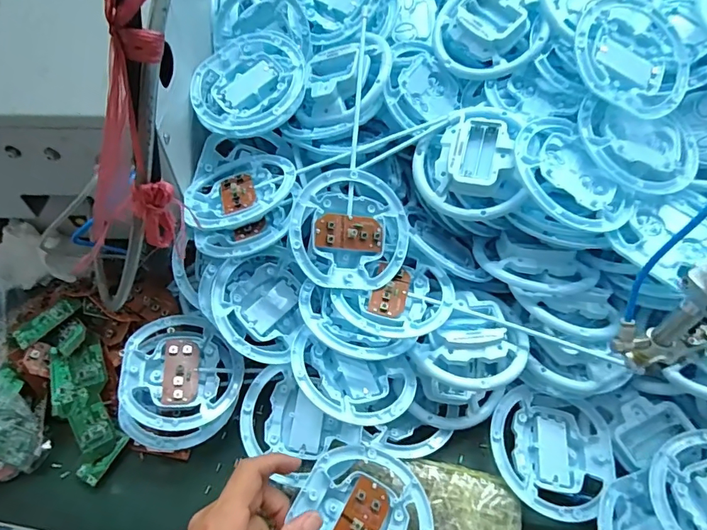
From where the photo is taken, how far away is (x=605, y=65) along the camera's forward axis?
38.8 cm

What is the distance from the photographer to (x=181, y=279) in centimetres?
40.8

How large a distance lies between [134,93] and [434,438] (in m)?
0.339

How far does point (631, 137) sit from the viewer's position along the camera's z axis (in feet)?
1.312

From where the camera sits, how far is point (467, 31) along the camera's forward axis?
1.419ft

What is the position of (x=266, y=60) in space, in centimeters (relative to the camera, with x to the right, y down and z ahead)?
(-8.3, -19.3, 42.9)

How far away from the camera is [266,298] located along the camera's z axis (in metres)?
0.405

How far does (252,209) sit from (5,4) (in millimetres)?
247

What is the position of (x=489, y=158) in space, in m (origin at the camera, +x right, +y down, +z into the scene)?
(0.112, -0.089, 0.392)

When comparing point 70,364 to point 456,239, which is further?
point 456,239

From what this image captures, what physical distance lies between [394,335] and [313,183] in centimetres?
14.1

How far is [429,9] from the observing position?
487mm

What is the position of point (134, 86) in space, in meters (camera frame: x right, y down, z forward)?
(-0.105, -0.086, 0.215)

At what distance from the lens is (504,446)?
1.303 feet

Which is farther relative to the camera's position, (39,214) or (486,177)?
(39,214)

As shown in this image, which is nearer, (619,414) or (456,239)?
(619,414)

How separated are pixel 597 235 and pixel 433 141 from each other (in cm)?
15.5

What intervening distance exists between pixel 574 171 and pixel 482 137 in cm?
7.7

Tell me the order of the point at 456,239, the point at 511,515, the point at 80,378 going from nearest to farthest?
the point at 511,515 < the point at 80,378 < the point at 456,239

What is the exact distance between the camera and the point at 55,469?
0.391 m

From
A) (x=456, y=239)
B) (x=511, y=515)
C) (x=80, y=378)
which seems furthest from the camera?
(x=456, y=239)

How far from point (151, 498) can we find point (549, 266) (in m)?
0.388

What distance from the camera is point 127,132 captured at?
22.7cm
